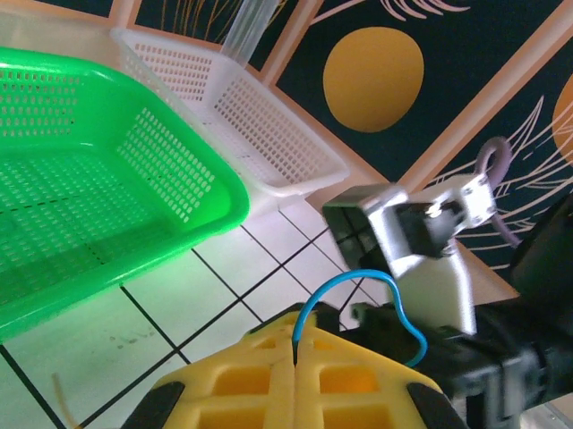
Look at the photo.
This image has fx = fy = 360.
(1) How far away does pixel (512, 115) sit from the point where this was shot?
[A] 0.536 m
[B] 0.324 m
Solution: A
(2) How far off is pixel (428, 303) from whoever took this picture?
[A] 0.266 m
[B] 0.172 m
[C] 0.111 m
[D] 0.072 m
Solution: B
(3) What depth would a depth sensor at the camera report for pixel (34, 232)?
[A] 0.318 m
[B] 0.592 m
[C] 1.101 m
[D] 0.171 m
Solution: A
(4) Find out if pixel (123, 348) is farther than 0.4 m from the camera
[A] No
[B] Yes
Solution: A
